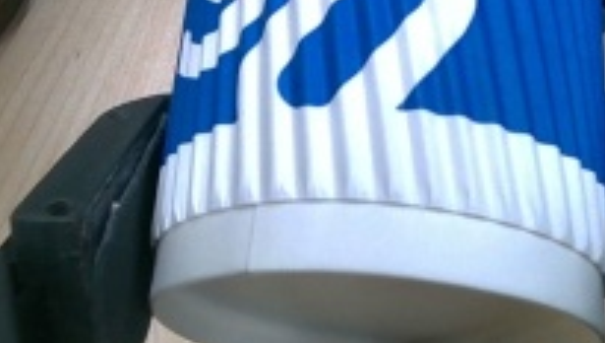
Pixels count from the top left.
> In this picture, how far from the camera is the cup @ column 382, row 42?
6.2 cm
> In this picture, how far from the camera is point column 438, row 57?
6.1 cm
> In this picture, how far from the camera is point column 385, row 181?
5.8 cm
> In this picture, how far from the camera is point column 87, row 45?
21.0 cm
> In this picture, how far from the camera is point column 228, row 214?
6.3 cm
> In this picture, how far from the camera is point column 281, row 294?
6.8 cm
